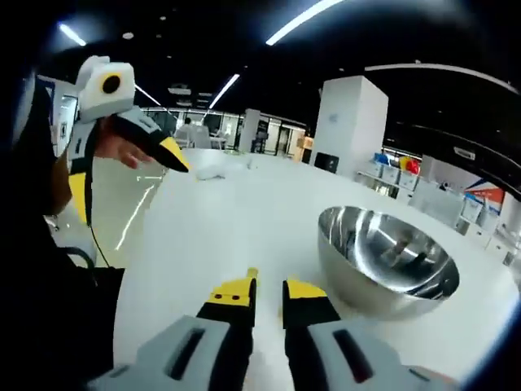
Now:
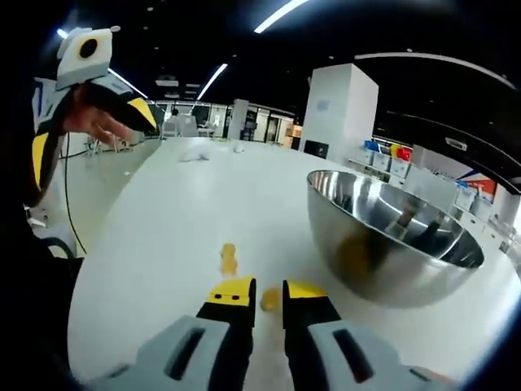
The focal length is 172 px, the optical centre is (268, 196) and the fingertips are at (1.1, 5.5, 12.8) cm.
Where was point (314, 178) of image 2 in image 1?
[324, 219]
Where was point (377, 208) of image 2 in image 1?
[376, 238]
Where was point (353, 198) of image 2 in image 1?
[356, 231]
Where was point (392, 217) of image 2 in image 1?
[388, 246]
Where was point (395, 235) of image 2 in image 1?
[389, 262]
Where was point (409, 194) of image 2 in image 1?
[408, 222]
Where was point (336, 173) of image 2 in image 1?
[343, 209]
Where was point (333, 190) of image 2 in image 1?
[339, 226]
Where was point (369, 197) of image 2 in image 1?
[369, 229]
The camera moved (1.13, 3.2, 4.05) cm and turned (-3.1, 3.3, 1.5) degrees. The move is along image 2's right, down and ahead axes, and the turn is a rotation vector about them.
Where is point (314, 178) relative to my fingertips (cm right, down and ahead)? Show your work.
Match in image 1: (324, 219)
Lens distortion: small
Without the rotation = (324, 219) rotated by (3.1, -3.3, -1.5) degrees = (313, 208)
Parallax in y = 208 - 178 = 30 px
Pixels from centre = 208 - 196 = 12 px
Depth = (focal length * move down - pixels from centre * move ahead) / parallax = (172 * 3.2 - 12 * 4.05) / 30 = (550.4 - 48.6) / 30 = 501.8 / 30 = 16.7 cm
Right of the camera = (x - centre x) * depth / focal length = (314 - 268) * 16.7 / 172 = 4.5 cm
Down from the camera = (y - centre y) * depth / focal length = (178 - 196) * 16.7 / 172 = -1.7 cm
From the fingertips = (right, down, depth) - fingertips = (4.5, -1.7, 16.7) - (1.1, 5.5, 12.8) = (3.4, -7.2, 3.9) cm
Is that point where the fingertips would close? no
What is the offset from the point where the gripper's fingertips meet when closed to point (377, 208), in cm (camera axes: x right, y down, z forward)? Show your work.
Match in image 1: (376, 238)
Lens distortion: too large to triangulate
Depth ≈ 19.0 cm
Right of the camera ≈ 14.1 cm
Down from the camera ≈ 1.5 cm
From the fingertips = (right, down, depth) - fingertips = (14.1, 1.5, 19.0) - (1.1, 5.5, 12.8) = (13.0, -4.0, 6.2) cm
Is that point where the fingertips would close? no
